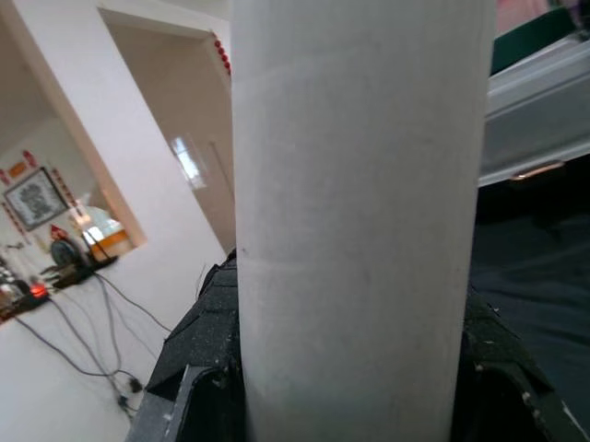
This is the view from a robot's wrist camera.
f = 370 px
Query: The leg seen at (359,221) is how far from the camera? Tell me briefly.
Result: 2.0 inches or so.
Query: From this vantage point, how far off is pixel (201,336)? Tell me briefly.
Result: It's 2.6 inches away.
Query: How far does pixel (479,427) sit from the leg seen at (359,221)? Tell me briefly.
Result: 1.6 inches
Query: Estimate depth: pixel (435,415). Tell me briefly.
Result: Approximately 2.3 inches.
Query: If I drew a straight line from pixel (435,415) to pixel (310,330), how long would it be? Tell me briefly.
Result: Approximately 1.0 inches.
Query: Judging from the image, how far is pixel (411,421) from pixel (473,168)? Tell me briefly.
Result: Roughly 1.6 inches in a straight line.
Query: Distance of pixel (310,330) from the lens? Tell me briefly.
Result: Roughly 2.1 inches.
